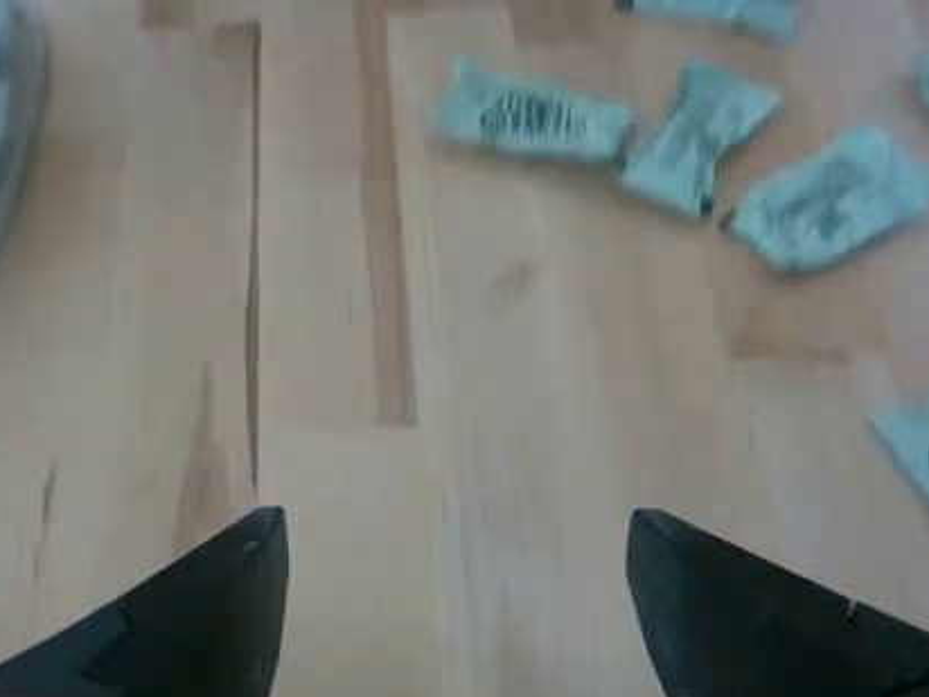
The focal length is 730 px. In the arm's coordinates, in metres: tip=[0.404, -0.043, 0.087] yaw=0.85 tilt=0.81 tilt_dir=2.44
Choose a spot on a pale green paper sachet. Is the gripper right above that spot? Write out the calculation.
Pale green paper sachet: at (846, 195)
Going straight down, the gripper lands at: (443, 631)
Gap right in the image ≈ 0.123 m
Gap up in the image ≈ 0.121 m
Image right, in the arm's axes = (cos(yaw), sin(yaw)) = (cos(0.85), sin(0.85)) = (0.660, 0.751)
Image up, in the arm's axes = (-sin(yaw), cos(yaw)) = (-0.751, 0.660)
Move = gap right * image right + gap up * image up = 0.123 * (0.660, 0.751) + 0.121 * (-0.751, 0.660) = (-0.010, 0.172) m
Goal = tip + move = (0.404, -0.043) + (-0.010, 0.172) = (0.394, 0.129) m
Distance to move = sqrt((-0.010)^2 + 0.172^2) = 0.172 m
Lined up (within 0.02 m)? 0.172 >= 0.02, so no
